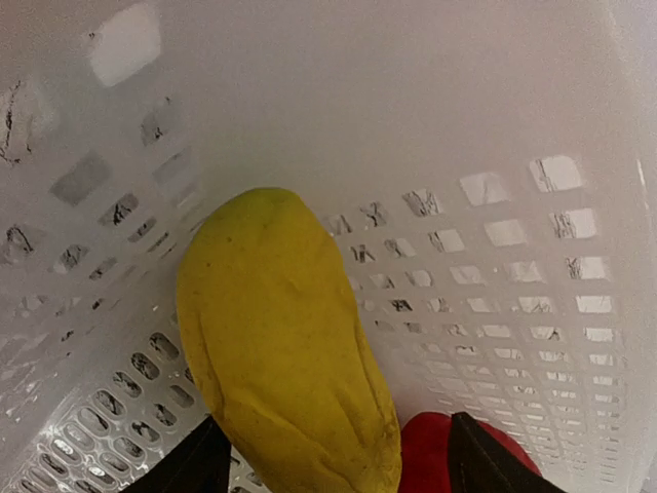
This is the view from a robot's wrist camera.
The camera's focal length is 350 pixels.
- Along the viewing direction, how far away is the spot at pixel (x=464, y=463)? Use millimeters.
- 76 mm
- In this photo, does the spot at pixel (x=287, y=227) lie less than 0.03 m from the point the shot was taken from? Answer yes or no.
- no
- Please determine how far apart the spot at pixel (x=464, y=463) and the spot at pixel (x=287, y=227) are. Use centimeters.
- 7.6 cm
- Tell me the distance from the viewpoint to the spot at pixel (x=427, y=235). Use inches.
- 2.9 in
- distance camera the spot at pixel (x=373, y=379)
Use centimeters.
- 7.9 cm
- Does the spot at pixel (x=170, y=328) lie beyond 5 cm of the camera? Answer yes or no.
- yes
